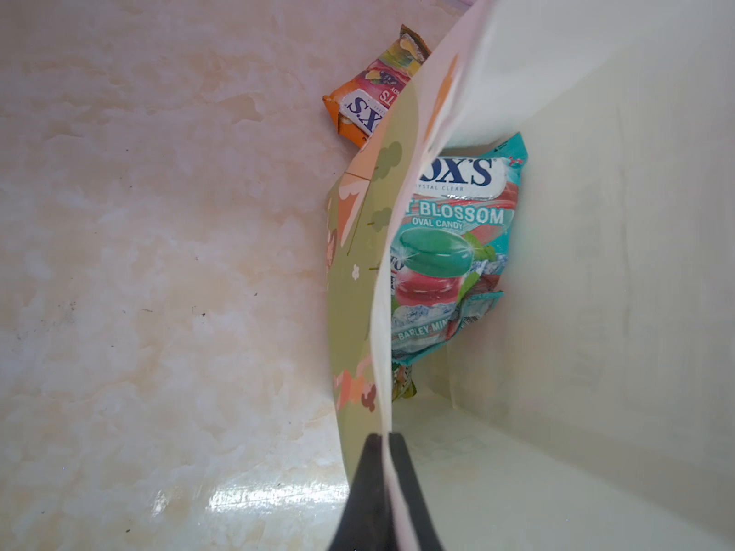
(1) what is distance of point column 290, row 314 to the camera
Use meters.
Solution: 0.304
(2) So how far away from us is point column 280, row 351 in this picture (meters)?
Solution: 0.298
(3) Tell me the distance from the camera to point column 271, row 95. Use meters.
Solution: 0.322
(4) Depth of point column 108, row 247 from the viewer (meters)?
Solution: 0.273
(5) Between point column 212, row 224 and point column 108, row 247, how far is it (meters)?
Solution: 0.080
(6) How far back from the lens is point column 212, row 224 (meters)?
Solution: 0.295
(7) Find the depth of point column 74, row 36. Use meters.
Solution: 0.282
